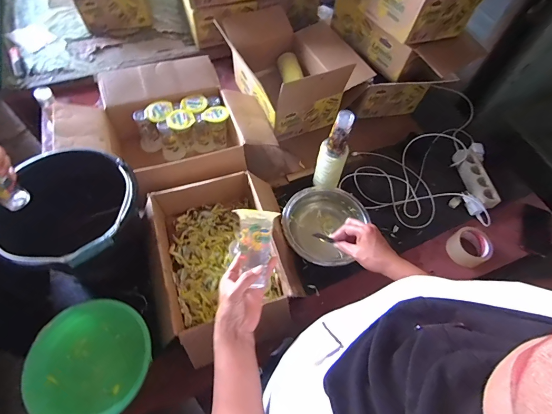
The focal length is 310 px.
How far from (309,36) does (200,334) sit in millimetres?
1004

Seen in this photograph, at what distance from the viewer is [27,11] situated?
120.3 centimetres

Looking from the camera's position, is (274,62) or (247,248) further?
(274,62)

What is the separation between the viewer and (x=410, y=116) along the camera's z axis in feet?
3.586

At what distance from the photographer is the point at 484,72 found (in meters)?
1.086

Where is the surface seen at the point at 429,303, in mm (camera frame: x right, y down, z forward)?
(143, 90, 292)

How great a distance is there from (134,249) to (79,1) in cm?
92.9

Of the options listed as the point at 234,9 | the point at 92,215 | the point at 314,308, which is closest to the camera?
the point at 314,308

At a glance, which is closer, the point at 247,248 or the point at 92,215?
the point at 247,248

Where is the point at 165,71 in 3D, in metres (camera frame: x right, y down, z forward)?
(-0.329, -0.403, 0.931)

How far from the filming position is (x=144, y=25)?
1224mm

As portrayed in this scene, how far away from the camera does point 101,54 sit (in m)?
1.130

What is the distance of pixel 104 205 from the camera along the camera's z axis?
882mm

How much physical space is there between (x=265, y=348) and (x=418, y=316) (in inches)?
20.32

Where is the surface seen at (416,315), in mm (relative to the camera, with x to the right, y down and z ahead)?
(128, 99, 286)

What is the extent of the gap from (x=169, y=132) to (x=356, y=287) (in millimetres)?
664

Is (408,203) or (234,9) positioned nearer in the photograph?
(408,203)

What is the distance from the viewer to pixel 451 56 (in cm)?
100.9

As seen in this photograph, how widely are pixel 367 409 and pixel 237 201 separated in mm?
715

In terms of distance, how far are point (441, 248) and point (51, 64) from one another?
1.413m

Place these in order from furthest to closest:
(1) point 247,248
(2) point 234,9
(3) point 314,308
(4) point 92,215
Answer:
1. (2) point 234,9
2. (4) point 92,215
3. (3) point 314,308
4. (1) point 247,248

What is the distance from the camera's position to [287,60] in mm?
1130

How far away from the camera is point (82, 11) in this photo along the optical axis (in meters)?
1.123
